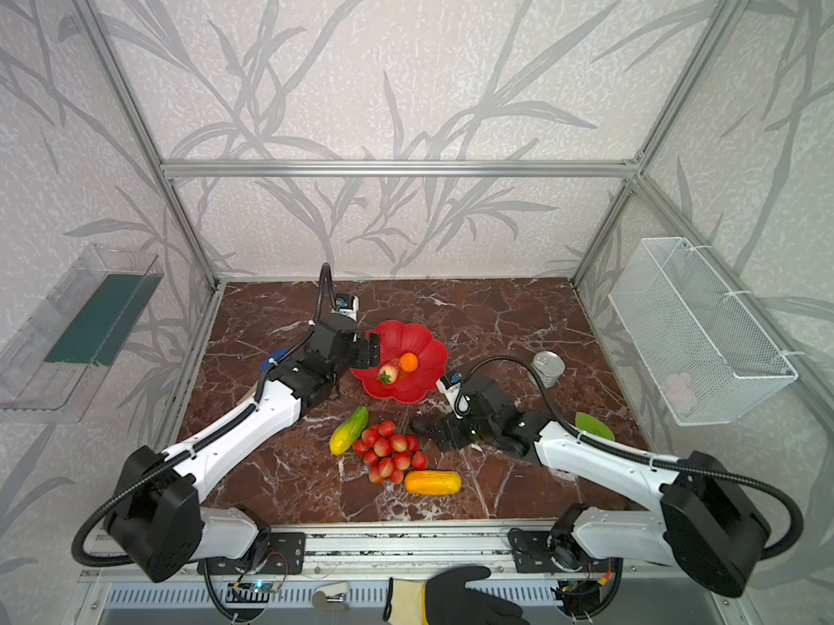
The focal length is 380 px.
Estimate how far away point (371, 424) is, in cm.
91.7
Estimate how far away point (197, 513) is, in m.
0.433
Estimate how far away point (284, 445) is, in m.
0.899
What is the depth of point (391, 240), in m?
1.171
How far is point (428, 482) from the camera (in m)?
0.805
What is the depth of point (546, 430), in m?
0.600
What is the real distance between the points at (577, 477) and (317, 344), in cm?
67.1
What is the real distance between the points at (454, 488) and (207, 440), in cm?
54.9
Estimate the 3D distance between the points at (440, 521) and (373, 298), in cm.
64.0
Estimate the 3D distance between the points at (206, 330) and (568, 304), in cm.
110.0
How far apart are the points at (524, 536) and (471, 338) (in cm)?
50.0
